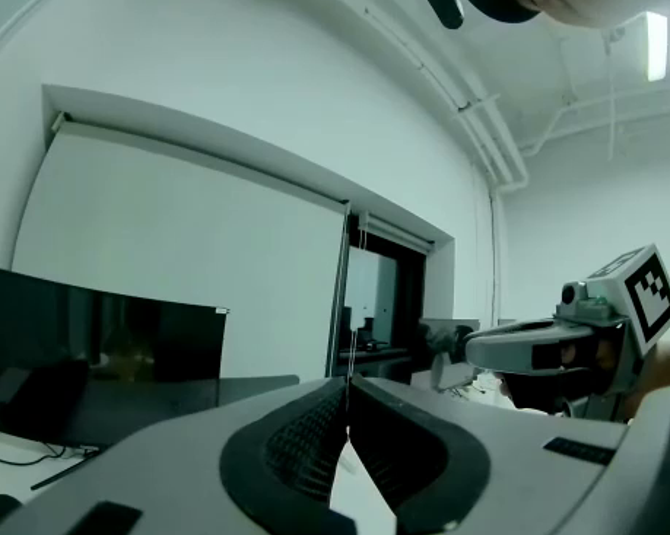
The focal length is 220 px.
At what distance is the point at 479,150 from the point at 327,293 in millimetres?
2144

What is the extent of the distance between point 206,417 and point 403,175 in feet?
4.586

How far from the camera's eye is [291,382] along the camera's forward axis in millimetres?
667

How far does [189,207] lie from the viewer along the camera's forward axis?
0.728m

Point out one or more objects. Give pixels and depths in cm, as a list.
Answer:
- roller blind (171,244): 68.9 cm

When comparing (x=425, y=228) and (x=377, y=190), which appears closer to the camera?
(x=377, y=190)

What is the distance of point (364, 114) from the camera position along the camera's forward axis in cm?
109.1

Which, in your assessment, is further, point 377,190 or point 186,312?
point 377,190

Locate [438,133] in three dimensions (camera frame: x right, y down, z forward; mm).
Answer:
(887, -1180, 1638)

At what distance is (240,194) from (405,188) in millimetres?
903

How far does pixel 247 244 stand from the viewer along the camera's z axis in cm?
84.6

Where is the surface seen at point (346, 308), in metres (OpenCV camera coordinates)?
(0.073, 0.260, 1.378)

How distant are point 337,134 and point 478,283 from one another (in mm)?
1781

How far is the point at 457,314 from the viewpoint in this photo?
1.493 m

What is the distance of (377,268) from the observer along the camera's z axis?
1.577m

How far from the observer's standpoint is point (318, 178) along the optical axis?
97.5cm

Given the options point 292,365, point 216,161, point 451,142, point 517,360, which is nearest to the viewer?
point 517,360

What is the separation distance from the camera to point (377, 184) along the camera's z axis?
42.62 inches
